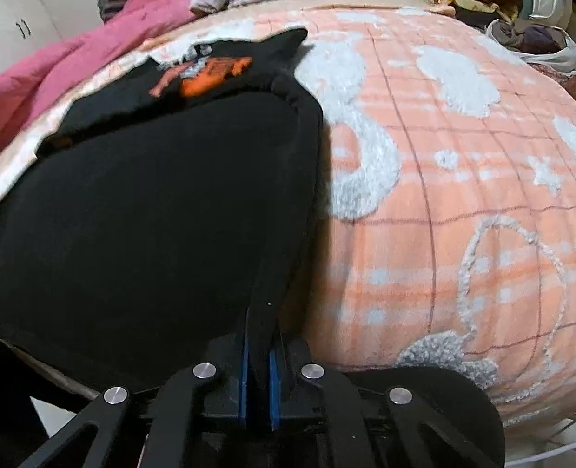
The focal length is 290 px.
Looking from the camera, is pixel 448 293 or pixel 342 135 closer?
pixel 448 293

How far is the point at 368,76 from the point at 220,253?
0.212 metres

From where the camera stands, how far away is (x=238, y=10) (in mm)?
722

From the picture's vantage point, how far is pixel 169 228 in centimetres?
15.5

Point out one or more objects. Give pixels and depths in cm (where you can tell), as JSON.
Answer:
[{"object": "peach-and-white plush blanket", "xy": [468, 171], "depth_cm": 15.4}, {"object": "pink quilt", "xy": [27, 92]}]

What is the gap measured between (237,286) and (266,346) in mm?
43

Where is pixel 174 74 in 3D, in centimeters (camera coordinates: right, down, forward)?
(-13.6, -20.2, 29.5)

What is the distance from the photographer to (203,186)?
0.168m

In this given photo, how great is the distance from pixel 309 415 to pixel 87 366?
0.131 m

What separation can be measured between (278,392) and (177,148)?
0.191 m

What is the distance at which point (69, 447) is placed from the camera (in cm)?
3.6

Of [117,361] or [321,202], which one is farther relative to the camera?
[321,202]

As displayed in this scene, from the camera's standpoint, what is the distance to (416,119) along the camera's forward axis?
18.8cm

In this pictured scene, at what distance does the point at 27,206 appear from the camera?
20.8cm

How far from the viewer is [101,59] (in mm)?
707

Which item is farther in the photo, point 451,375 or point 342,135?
point 342,135

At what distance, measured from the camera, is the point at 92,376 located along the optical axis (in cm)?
11.2

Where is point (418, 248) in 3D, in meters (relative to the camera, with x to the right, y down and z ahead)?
(0.069, 0.007, 0.140)
